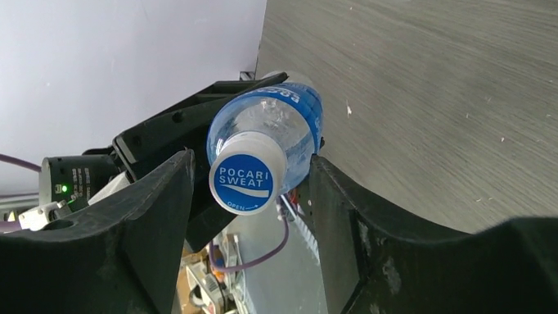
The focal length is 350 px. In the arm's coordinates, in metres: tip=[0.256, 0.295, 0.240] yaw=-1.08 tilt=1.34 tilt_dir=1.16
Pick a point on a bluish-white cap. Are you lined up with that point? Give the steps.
Bluish-white cap: at (249, 166)
Where the gripper would land, going straight down: (249, 159)
Error right in the picture ≈ 0.007 m
Error up in the picture ≈ -0.002 m
Picture right, in the arm's axes = (cos(yaw), sin(yaw)) = (cos(-1.08), sin(-1.08)) = (0.471, -0.882)
Picture up, in the arm's axes = (-sin(yaw), cos(yaw)) = (0.882, 0.471)
Move = error right × picture right + error up × picture up = 0.007 × (0.471, -0.882) + (-0.002) × (0.882, 0.471) = (0.002, -0.007) m
Goal = tip + move = (0.256, 0.295) + (0.002, -0.007) = (0.258, 0.288) m
Distance to move = √(0.002² + (-0.007)²) = 0.007 m
Lined up (within 0.02 m)? 0.007 < 0.02, so yes
